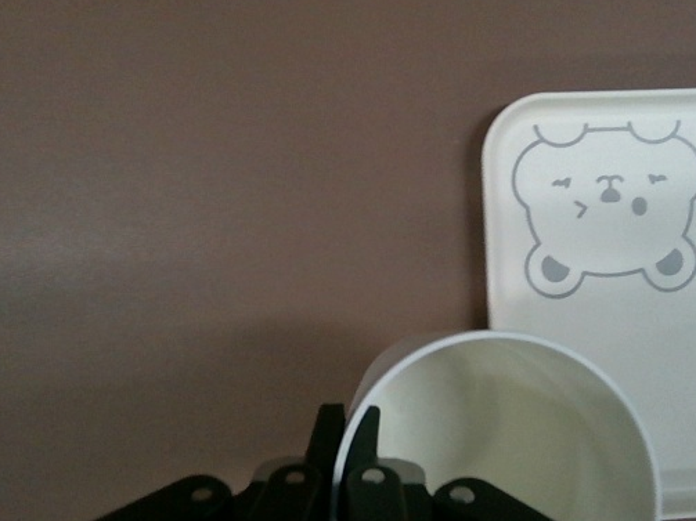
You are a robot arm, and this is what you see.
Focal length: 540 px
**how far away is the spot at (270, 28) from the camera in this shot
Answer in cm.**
27.2

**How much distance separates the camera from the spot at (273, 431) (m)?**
0.278

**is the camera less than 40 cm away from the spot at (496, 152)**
Yes.

